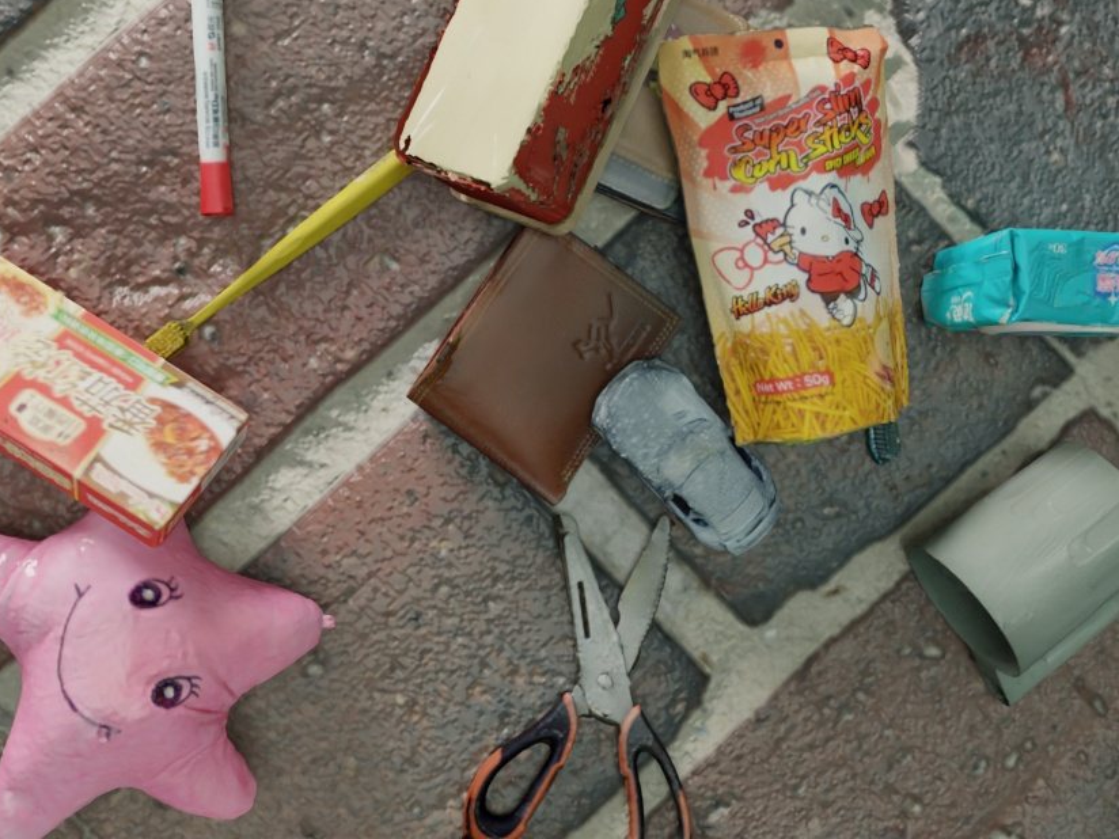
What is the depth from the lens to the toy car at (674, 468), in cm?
65.2
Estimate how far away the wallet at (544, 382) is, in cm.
65.3
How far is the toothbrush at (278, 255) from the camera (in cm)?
64.0
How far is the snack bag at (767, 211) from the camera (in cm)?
64.0
